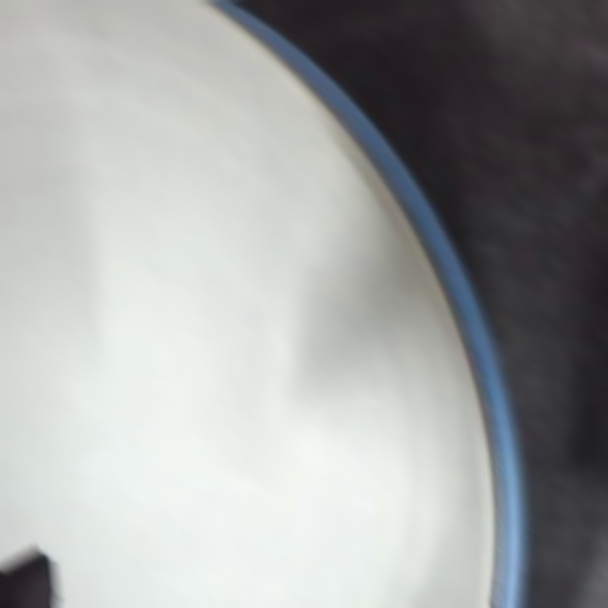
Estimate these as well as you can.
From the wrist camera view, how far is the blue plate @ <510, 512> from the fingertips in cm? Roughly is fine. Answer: 3
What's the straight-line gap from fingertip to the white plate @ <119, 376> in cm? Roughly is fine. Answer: 9
